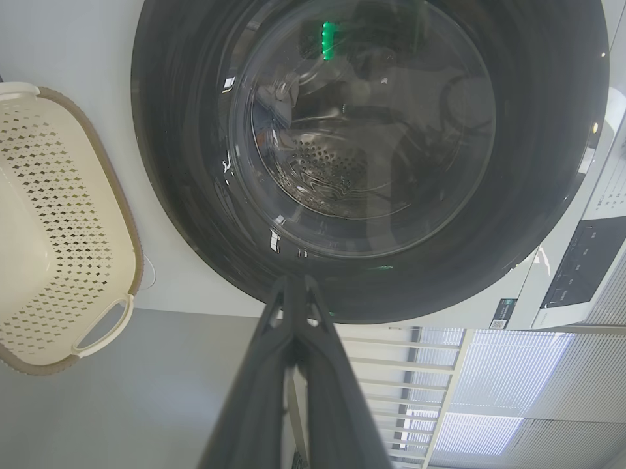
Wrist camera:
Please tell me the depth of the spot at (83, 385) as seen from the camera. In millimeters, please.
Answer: 502 mm
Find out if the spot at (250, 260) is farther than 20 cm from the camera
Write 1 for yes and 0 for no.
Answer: 1
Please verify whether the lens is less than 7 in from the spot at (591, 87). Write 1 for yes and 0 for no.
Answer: 0
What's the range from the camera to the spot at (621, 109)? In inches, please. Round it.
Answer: 11 in
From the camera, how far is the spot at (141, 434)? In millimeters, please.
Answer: 648 mm
